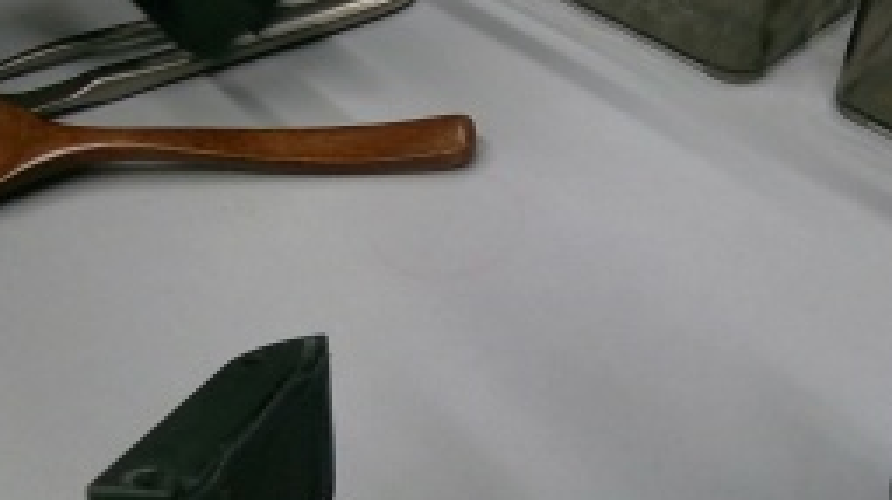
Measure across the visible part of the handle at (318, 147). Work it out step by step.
True size ~ 11.2 cm
Opposite edges: (54, 154), (473, 143)
Size in pixels = sqrt((473 - 54)**2 + (154 - 143)**2) = 419 px
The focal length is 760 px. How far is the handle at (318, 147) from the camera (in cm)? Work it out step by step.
Depth = focal length * true size / size in pixels = 760 * 11.2 / 419 = 20.3 cm
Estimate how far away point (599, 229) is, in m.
0.188
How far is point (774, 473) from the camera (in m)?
0.145
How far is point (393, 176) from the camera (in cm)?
20.5
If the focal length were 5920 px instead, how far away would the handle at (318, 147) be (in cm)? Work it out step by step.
Depth = focal length * true size / size in pixels = 5920 * 11.2 / 419 = 158.2 cm
